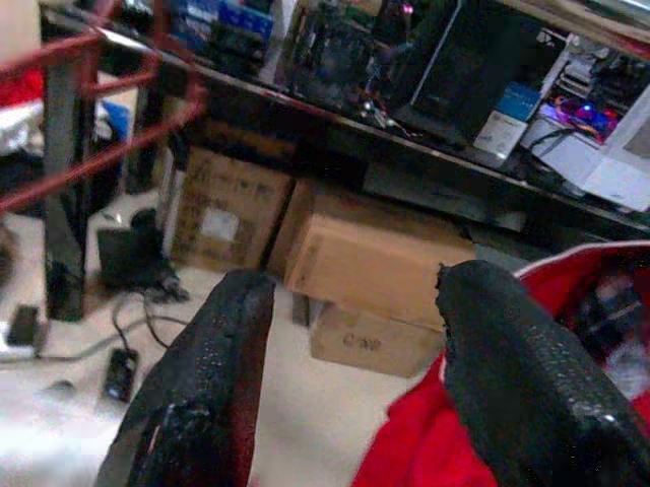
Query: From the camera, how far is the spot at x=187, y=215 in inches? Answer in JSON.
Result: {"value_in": 48.2}
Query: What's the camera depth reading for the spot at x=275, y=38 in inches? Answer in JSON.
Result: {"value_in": 46.0}
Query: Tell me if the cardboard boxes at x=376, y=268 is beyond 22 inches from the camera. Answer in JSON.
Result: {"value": true}
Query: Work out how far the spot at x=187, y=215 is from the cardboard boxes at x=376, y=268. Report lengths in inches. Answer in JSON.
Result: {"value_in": 23.1}
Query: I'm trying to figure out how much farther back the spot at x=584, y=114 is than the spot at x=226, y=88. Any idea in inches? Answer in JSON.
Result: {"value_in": 13.3}
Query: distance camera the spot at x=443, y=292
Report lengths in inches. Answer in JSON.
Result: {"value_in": 3.8}
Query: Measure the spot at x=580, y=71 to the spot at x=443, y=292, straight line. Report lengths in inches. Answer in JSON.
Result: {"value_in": 51.8}
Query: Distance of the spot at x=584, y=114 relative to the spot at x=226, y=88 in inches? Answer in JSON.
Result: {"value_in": 37.1}
